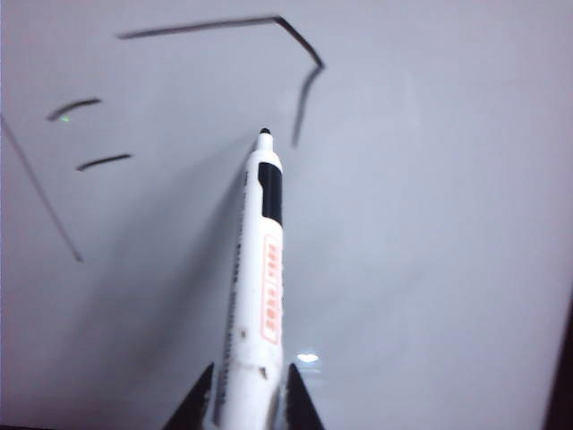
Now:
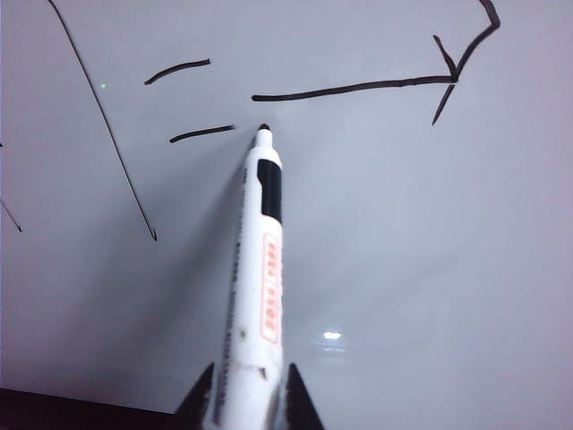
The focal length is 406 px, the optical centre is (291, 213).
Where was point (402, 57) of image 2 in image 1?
[258, 94]
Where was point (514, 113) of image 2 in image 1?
[356, 137]
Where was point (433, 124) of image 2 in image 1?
[296, 148]
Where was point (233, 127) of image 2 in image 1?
[132, 156]
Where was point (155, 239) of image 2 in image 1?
[80, 260]
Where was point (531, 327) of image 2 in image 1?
[420, 323]
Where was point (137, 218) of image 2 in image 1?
[61, 240]
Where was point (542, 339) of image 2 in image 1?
[432, 334]
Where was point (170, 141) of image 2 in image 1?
[80, 169]
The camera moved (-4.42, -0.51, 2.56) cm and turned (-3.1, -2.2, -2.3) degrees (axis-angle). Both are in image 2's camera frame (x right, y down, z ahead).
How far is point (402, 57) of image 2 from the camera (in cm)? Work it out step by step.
Same point in image 1: (258, 94)
Lens distortion: small
Corrected for the turn = (258, 94) rotated by (3.1, 2.2, 2.3) degrees = (279, 69)
Shift in x = 279 - 402 = -123 px
Pixels from centre = 279 - 291 = -12 px
Depth = (focal length * move right - pixels from centre * move ahead) / shift = (406 * (-4.42) - (-12) * 2.56) / (-123) = (-1794.52 - (-30.72)) / (-123) = -1763.8 / (-123) = 14.3 cm
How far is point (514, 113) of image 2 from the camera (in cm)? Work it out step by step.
Same point in image 1: (356, 137)
Lens distortion: small
Corrected for the turn = (356, 137) rotated by (3.1, 2.2, 2.3) degrees = (376, 116)
Shift in x = 376 - 514 = -138 px
Pixels from centre = 376 - 291 = 85 px
Depth = (focal length * move right - pixels from centre * move ahead) / shift = (406 * (-4.42) - 85 * 2.56) / (-138) = (-1794.52 - 217.6) / (-138) = -2012.12 / (-138) = 14.6 cm
